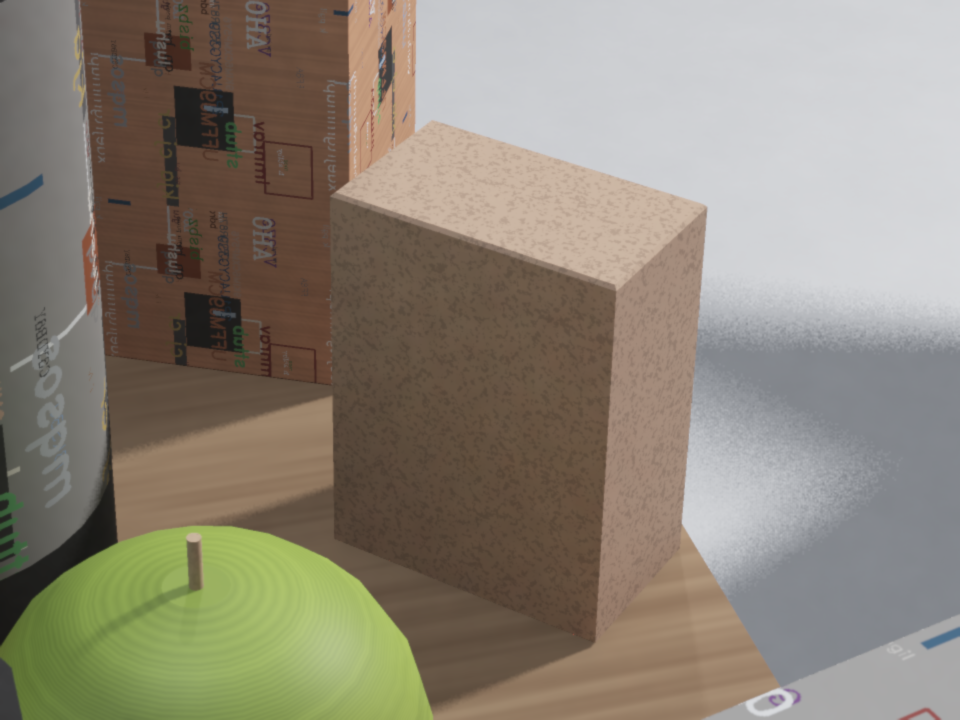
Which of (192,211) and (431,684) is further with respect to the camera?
(192,211)

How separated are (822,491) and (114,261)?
1108mm

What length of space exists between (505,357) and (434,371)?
0.019 m

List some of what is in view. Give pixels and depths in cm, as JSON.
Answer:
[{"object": "box", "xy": [513, 373], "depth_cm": 50.7}]

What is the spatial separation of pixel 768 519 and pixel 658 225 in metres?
1.149

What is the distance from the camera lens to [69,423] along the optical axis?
481 mm

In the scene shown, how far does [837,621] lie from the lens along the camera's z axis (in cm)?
155.0

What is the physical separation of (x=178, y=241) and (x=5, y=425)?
5.34 inches

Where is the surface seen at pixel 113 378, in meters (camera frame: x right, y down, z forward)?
(-0.087, 0.004, 0.609)

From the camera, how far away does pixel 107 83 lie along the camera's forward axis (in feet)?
1.884

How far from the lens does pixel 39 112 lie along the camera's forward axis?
1.453 feet

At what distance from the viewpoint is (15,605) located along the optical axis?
0.487 meters

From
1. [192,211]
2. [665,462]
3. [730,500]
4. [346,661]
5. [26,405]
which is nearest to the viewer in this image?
[346,661]

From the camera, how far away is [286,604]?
0.427m

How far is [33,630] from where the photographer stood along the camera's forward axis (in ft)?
1.413

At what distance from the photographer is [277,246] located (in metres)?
0.589

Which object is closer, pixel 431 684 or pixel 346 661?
pixel 346 661

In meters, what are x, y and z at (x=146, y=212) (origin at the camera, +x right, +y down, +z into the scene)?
(-0.077, -0.034, 0.591)
